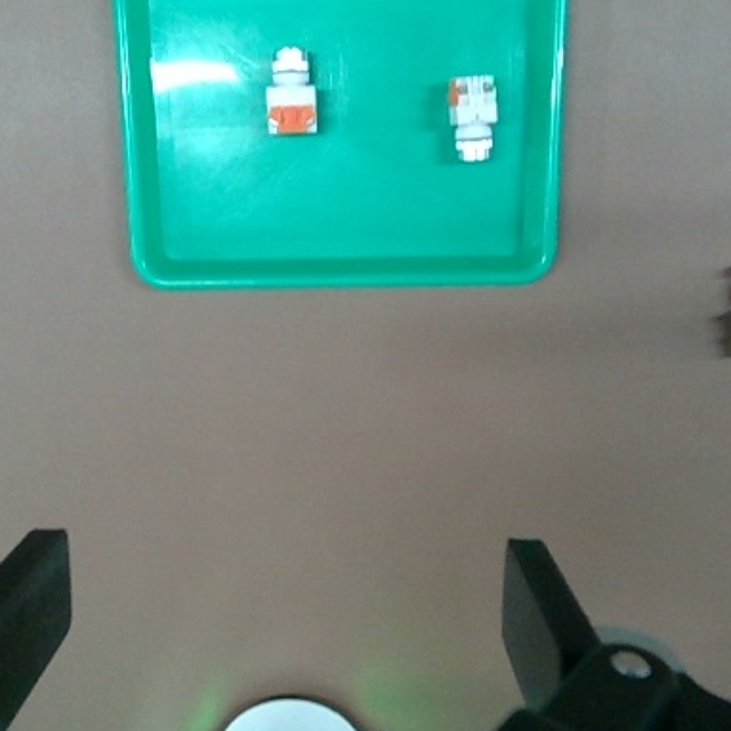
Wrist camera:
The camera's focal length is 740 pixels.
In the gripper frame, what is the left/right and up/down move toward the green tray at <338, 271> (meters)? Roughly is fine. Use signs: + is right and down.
0.01, -0.05
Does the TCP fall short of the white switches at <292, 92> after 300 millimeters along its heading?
Yes
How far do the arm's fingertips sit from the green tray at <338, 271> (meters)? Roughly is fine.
0.44
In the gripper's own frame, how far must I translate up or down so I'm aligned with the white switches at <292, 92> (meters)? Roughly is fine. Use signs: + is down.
-0.18
